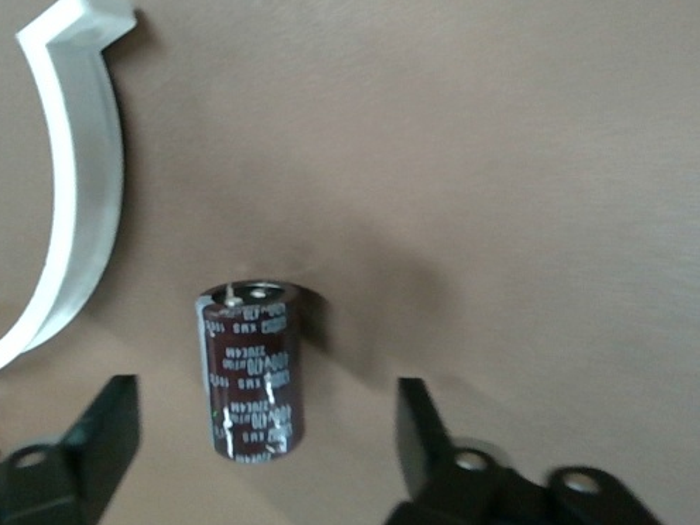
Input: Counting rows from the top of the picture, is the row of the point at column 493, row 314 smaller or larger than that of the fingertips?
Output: smaller
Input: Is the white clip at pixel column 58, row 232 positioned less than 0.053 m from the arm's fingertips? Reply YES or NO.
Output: NO
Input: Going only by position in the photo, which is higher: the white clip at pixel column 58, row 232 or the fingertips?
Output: the white clip at pixel column 58, row 232
